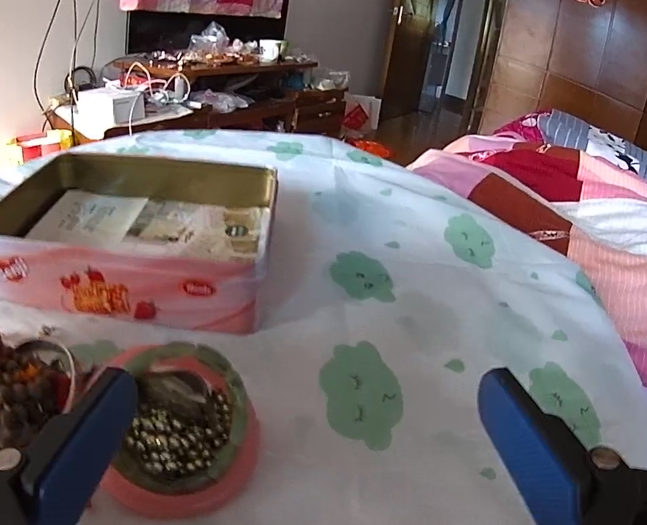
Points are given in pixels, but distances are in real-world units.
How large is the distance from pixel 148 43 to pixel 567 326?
5.510ft

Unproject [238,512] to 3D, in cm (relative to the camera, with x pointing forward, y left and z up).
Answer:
(13.8, 3.2, -9.9)

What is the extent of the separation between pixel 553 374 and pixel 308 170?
12.37 inches

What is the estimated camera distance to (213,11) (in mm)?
1469

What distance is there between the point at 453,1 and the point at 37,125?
423.4 centimetres

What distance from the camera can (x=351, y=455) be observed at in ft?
0.557

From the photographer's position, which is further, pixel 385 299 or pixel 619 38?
pixel 619 38

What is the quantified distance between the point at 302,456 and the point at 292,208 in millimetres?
238

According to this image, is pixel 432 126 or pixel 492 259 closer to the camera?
pixel 492 259

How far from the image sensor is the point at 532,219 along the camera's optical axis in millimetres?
544

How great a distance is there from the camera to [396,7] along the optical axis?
274.8cm

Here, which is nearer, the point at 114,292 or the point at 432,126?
the point at 114,292

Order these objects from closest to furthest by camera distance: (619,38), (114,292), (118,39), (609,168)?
(114,292), (609,168), (118,39), (619,38)

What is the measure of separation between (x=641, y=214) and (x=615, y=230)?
3.22 inches

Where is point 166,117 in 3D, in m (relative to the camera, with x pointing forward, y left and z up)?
(1.216, 0.510, 0.476)

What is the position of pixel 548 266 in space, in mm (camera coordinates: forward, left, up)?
(321, -197, -4)

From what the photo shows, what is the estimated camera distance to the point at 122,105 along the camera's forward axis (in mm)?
1067

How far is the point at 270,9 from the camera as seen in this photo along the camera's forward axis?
172.0 centimetres

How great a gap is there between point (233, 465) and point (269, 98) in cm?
182.4

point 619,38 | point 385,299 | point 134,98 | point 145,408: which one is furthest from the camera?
point 619,38

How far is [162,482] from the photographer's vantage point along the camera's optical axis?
0.436ft

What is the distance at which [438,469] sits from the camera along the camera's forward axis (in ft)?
0.539

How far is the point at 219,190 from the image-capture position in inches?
13.26
